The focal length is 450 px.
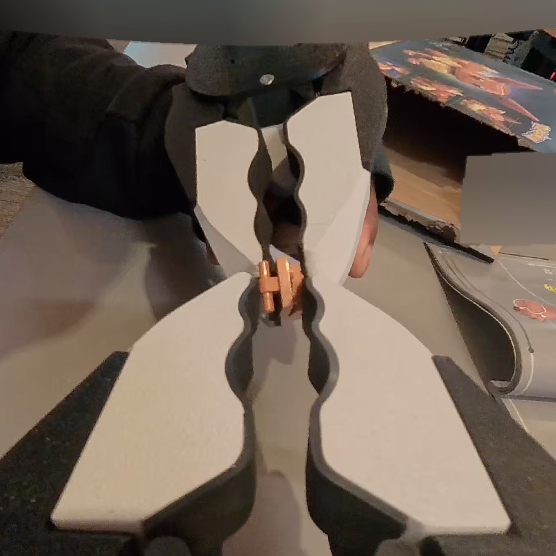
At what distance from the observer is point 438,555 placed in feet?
0.190

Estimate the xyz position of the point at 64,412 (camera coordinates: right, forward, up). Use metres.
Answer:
(-0.038, 0.078, -0.025)

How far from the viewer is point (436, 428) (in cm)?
7.6

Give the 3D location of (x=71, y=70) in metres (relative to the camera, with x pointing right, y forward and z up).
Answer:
(-0.141, 0.318, 0.139)

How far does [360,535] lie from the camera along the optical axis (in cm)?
6.7

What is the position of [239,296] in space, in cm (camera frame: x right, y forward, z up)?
(-1.0, 11.3, -0.6)

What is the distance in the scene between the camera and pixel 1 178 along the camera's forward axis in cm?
172.7

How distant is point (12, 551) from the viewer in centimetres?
5.7

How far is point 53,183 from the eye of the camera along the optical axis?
1.100ft

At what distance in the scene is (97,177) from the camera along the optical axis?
1.060 feet

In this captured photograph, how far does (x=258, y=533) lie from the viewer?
186mm

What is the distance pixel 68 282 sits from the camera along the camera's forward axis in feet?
0.902
